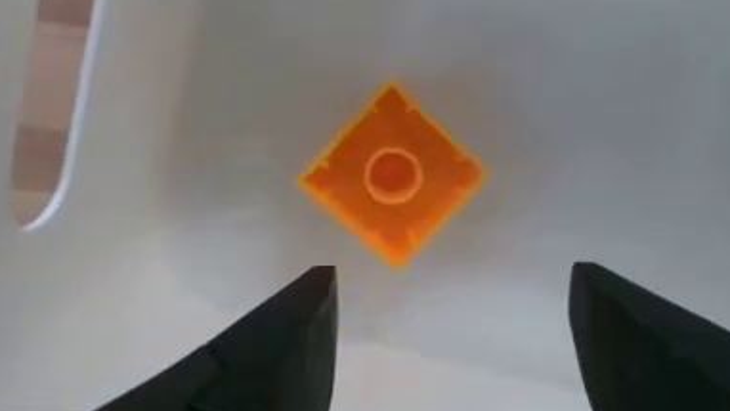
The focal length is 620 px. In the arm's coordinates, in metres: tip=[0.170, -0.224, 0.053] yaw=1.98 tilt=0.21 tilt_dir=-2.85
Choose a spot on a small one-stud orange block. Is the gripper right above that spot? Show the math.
Small one-stud orange block: pixel (390, 180)
Spot straight below the gripper: (440, 232)
Offset right in the picture ≈ -0.012 m
Offset up in the picture ≈ 0.012 m
Picture right, in the arm's axes = (cos(yaw), sin(yaw)) = (cos(1.98), sin(1.98)) = (-0.398, 0.917)
Picture up, in the arm's axes = (-sin(yaw), cos(yaw)) = (-0.917, -0.398)
Move = offset right · picture right + offset up · picture up = -0.012 · (-0.398, 0.917) + 0.012 · (-0.917, -0.398) = (-0.006, -0.016) m
New position = tip + move = (0.170, -0.224) + (-0.006, -0.016) = (0.164, -0.240) m
Length of the move = √((-0.006)² + (-0.016)²) = 0.017 m
Lined up (within 0.02 m)? 0.017 < 0.02, so yes
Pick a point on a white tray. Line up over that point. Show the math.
White tray: pixel (696, 65)
Spot straight below the gripper: (440, 232)
Offset right in the picture ≈ 0.072 m
Offset up in the picture ≈ 0.041 m
Picture right, in the arm's axes = (cos(yaw), sin(yaw)) = (cos(1.98), sin(1.98)) = (-0.398, 0.917)
Picture up, in the arm's axes = (-sin(yaw), cos(yaw)) = (-0.917, -0.398)
Move = offset right · picture right + offset up · picture up = 0.072 · (-0.398, 0.917) + 0.041 · (-0.917, -0.398) = (-0.066, 0.050) m
New position = tip + move = (0.170, -0.224) + (-0.066, 0.050) = (0.104, -0.174) m
Length of the move = √((-0.066)² + 0.050²) = 0.083 m
Lined up to begin with (within 0.02 m)? 0.083 ≥ 0.02, so no
